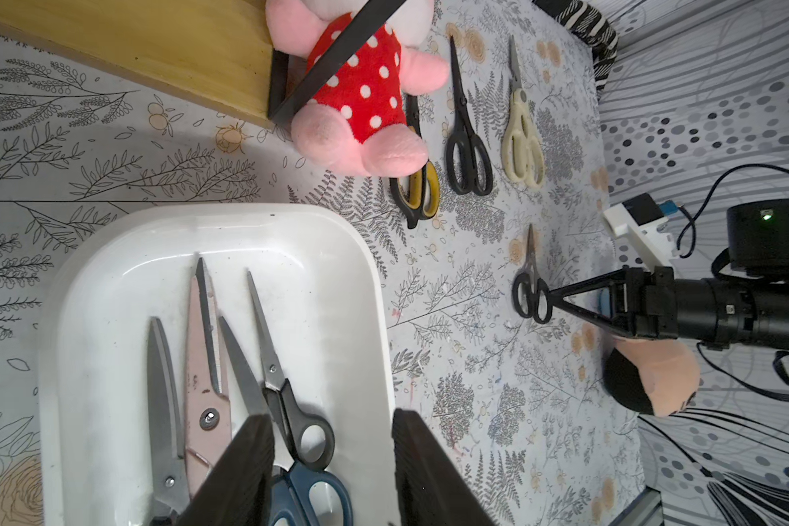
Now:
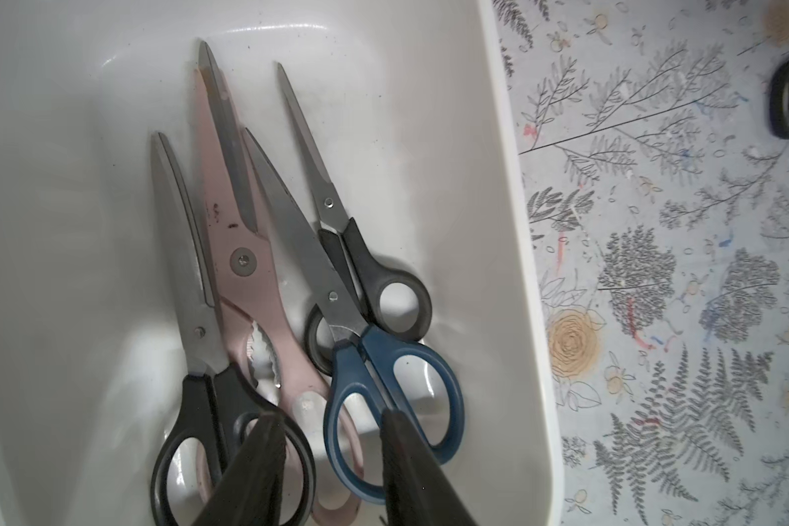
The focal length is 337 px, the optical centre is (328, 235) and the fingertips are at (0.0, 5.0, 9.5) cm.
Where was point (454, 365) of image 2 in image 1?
[348, 485]
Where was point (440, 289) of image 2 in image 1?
[340, 428]
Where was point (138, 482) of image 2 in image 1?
out of view
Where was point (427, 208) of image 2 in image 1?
[335, 369]
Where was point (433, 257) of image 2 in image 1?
[337, 403]
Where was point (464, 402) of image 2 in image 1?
[353, 515]
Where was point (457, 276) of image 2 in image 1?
[353, 421]
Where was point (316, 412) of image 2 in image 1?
out of view
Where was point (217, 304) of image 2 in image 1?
[185, 455]
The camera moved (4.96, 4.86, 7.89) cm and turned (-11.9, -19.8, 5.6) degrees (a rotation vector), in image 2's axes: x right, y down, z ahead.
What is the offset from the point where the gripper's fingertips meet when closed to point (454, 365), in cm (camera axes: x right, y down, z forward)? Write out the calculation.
In image 1: (348, 485)
Lens distortion: small, but non-square pixels can throw off triangulation
Depth ≈ 16.4 cm
Right of the camera ≈ 6.2 cm
Down from the camera ≈ 5.9 cm
Offset = (right, down, depth) - fingertips = (6.2, 5.9, 16.4) - (0.0, 5.0, 9.5) = (6.2, 0.9, 6.9) cm
Between the fingers? no
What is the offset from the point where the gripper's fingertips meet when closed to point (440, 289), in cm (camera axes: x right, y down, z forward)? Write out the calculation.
In image 1: (340, 428)
Lens distortion: small, but non-square pixels can throw off triangulation
Depth ≈ 16.5 cm
Right of the camera = (x - centre x) · depth / focal length = (440 - 328) · 16.5 / 337 = 5.5 cm
Down from the camera = (y - centre y) · depth / focal length = (289 - 235) · 16.5 / 337 = 2.6 cm
Offset = (right, down, depth) - fingertips = (5.5, 2.6, 16.5) - (0.0, 5.0, 9.5) = (5.5, -2.4, 7.0) cm
Between the fingers? no
